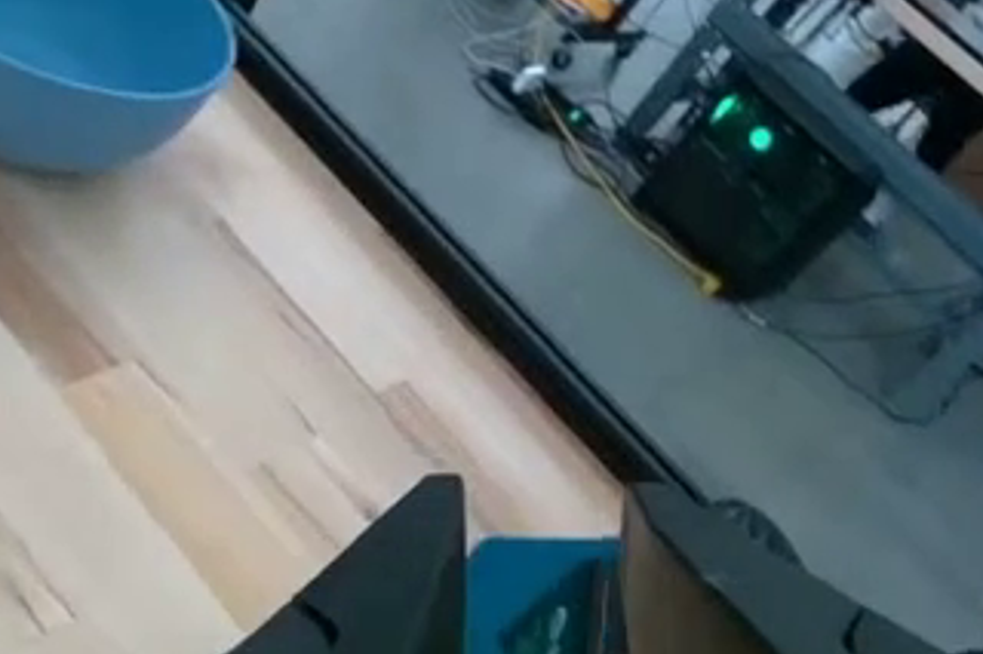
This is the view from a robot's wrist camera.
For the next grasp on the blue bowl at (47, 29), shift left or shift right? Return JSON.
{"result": "left"}

